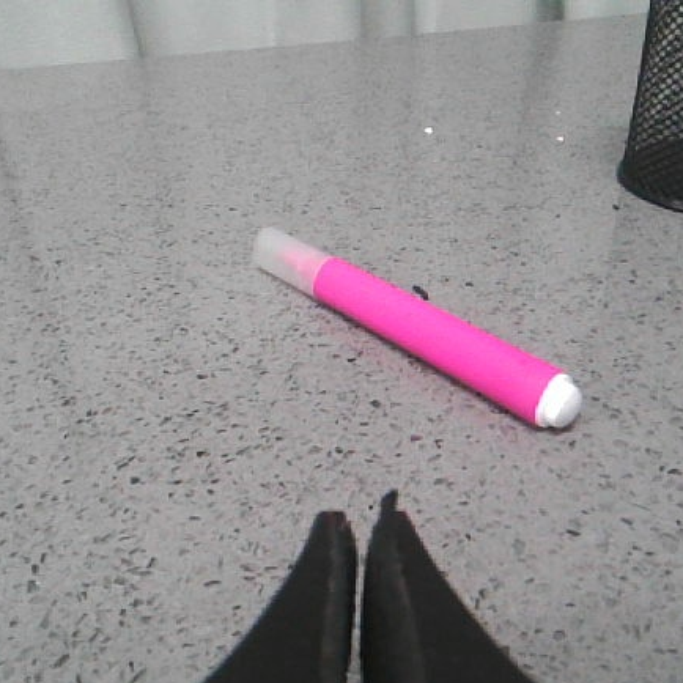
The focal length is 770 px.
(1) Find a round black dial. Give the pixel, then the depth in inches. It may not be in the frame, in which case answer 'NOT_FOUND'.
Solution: NOT_FOUND
